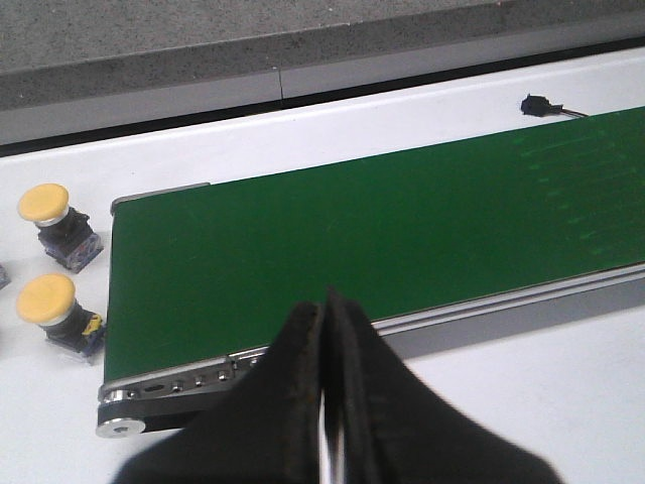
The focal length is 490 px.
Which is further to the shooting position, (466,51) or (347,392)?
(466,51)

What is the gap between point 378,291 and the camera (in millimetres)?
335

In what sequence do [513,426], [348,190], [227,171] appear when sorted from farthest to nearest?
[227,171] → [348,190] → [513,426]

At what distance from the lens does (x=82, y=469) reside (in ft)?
1.10

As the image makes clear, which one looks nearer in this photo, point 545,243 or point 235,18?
point 545,243

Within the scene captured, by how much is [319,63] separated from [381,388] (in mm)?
497

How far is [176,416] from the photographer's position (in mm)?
308

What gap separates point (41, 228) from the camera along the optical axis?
1.308 feet

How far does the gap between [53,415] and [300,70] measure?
393 millimetres

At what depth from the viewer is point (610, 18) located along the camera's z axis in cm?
57.5

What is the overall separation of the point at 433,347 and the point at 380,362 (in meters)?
0.31

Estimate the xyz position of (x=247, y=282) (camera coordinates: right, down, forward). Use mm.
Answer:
(-53, 44, 344)

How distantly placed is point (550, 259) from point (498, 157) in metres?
0.10

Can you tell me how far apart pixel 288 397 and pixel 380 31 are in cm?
49.8

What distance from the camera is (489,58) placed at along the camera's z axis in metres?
0.59

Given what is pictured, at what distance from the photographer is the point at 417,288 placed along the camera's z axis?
1.101ft

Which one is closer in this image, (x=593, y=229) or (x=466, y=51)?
(x=593, y=229)

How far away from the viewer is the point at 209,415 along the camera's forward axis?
0.224ft

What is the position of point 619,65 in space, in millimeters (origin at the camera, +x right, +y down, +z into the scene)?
(356, -186, 599)

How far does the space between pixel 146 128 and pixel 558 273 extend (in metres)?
0.44

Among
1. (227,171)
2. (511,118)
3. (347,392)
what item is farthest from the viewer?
(511,118)

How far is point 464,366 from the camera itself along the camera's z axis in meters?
0.37

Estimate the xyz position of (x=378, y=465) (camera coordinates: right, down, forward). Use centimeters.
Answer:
(0.7, 3.0, 6.0)
